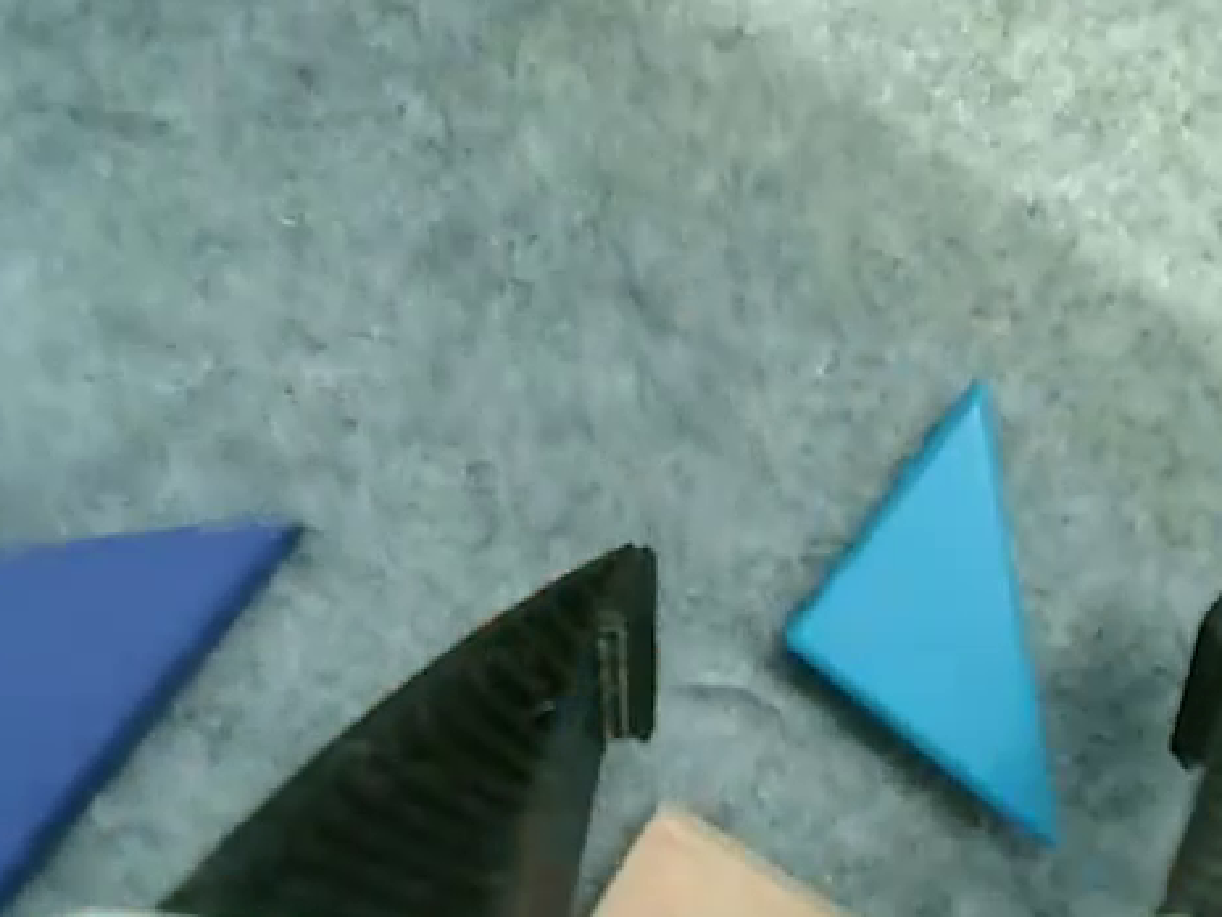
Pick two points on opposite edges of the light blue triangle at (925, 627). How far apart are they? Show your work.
Actual span: about 2.5 cm
Edges: (787, 650), (1024, 612)
Span in pixels = sqrt((1024 - 787)^2 + (650 - 612)^2) = 240 px
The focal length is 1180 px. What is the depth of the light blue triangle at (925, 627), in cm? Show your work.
Distance = focal length * actual span / span in pixels = 1180 * 2.5 / 240 = 12.3 cm
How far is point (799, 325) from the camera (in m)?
0.137
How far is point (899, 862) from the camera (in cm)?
12.7
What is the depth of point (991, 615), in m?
0.122
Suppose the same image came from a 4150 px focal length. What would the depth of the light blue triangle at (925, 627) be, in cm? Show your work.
Distance = focal length * actual span / span in pixels = 4150 * 2.5 / 240 = 43.2 cm
